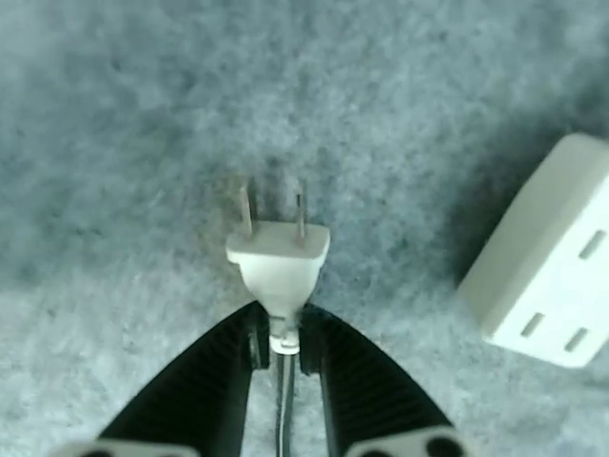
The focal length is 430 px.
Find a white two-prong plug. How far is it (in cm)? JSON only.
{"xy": [280, 256], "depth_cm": 10.2}
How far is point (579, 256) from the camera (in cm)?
10.3
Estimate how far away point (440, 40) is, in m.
0.09
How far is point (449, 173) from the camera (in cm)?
9.9
